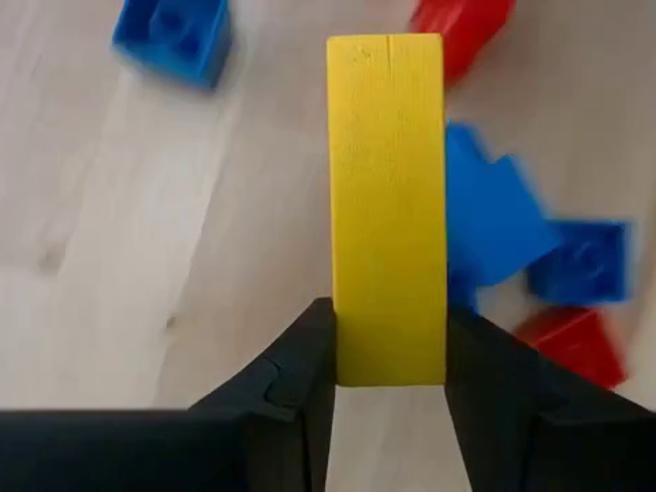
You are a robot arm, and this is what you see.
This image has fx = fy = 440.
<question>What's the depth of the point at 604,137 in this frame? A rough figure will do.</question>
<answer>19 centimeters</answer>
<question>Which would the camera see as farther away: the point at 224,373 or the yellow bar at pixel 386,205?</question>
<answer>the point at 224,373</answer>
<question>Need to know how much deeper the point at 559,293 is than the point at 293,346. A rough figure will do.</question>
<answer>9 centimeters</answer>
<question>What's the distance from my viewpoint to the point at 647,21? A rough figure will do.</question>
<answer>19 centimeters</answer>
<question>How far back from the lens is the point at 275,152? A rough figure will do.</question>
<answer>18 centimeters</answer>
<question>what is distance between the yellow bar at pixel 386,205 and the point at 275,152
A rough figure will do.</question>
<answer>9 centimeters</answer>
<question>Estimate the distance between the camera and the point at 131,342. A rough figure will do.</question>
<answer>17 centimeters</answer>
